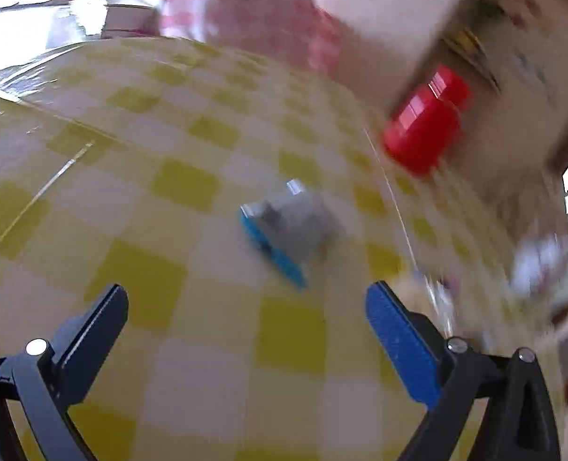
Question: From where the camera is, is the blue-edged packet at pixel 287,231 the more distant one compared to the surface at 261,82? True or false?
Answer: False.

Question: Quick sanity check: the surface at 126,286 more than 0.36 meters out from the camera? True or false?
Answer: False.

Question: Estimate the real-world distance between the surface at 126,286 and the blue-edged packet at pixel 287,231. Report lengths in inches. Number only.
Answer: 5.0

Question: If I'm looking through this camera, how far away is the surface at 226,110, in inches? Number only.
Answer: 14.7

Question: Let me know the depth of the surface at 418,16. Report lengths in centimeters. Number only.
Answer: 84.2

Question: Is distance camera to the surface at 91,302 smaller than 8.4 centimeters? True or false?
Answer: False.

